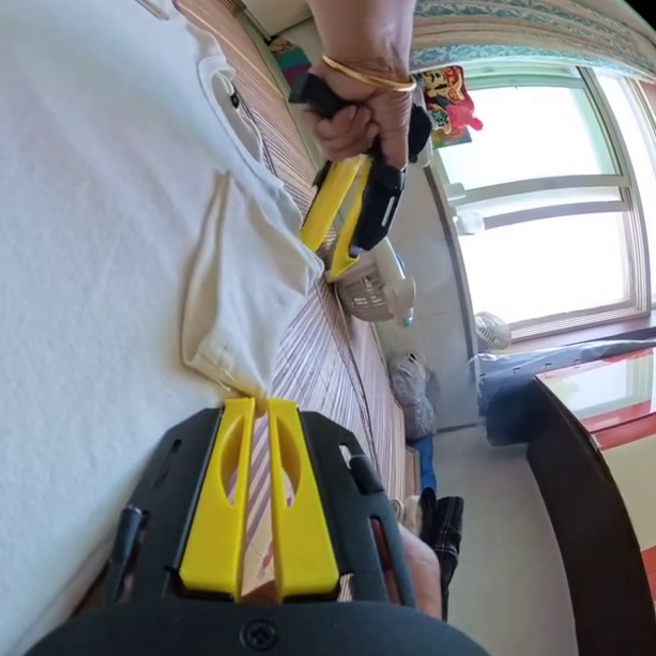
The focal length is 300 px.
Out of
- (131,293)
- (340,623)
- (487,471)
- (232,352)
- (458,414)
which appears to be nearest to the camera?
(340,623)

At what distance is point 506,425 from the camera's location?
1.43 metres

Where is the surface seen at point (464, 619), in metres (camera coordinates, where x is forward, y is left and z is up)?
(0.835, -0.694, -1.163)

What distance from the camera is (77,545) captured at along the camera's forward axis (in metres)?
0.06

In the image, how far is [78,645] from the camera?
18 mm

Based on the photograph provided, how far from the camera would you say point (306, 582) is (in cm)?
4.8

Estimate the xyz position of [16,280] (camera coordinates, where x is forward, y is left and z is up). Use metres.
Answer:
(0.071, 0.109, 0.026)

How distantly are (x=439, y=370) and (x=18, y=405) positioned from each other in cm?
185.5

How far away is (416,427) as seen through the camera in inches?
58.06

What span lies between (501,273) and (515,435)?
3.215 ft

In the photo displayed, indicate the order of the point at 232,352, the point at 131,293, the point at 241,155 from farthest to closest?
1. the point at 241,155
2. the point at 232,352
3. the point at 131,293

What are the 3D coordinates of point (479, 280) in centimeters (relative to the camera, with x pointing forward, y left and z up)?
(182.5, -95.5, 32.7)

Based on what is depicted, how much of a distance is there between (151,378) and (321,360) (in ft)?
0.94

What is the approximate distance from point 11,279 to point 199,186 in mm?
172

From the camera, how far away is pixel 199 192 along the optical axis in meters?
0.21

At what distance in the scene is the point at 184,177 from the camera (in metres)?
0.20

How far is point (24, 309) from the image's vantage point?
0.235ft

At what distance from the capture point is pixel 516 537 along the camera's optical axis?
1.08 metres

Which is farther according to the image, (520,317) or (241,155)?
(520,317)

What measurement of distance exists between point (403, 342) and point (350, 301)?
0.99 m

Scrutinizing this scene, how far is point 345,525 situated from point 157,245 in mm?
166

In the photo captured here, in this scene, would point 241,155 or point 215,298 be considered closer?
point 215,298
